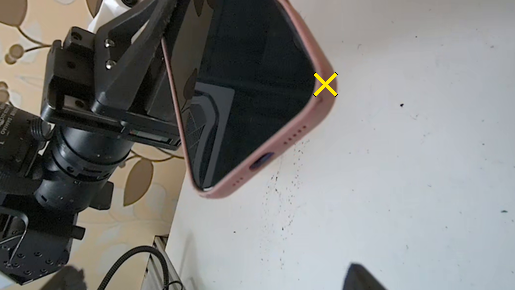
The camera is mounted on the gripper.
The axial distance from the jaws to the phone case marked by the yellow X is 3 centimetres.
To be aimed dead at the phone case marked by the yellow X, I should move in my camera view up.
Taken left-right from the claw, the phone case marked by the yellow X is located 4 centimetres to the right.
